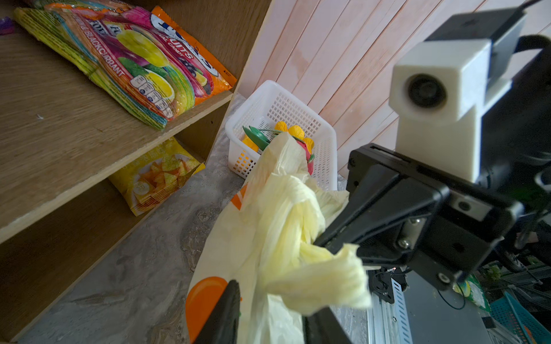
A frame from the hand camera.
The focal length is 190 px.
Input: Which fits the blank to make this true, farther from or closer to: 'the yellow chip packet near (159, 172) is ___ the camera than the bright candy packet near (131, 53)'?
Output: farther from
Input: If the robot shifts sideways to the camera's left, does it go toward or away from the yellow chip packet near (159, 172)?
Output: toward
